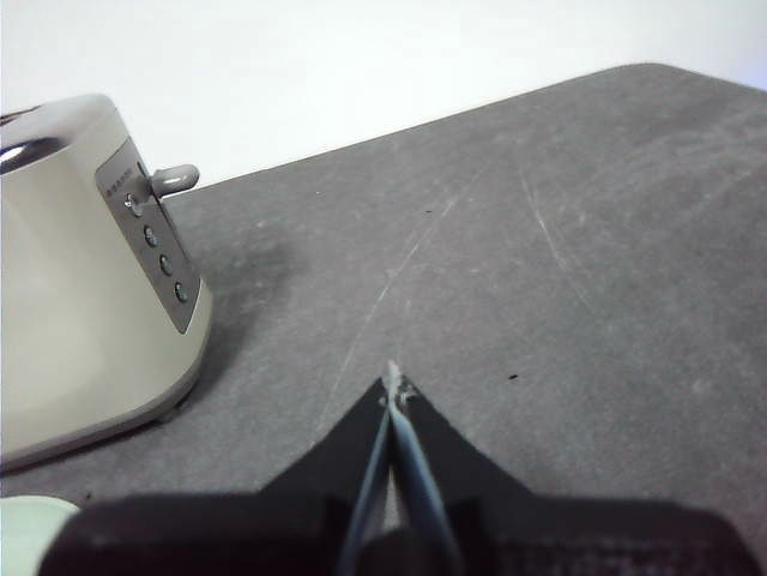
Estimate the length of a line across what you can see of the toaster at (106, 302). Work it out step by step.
Physical span ≈ 20.7 cm
Edges: (106, 97), (106, 436)
Span in pixels = 436 - 97 = 339 px
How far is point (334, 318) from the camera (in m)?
0.403
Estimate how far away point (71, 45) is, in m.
0.639
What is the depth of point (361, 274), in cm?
45.1
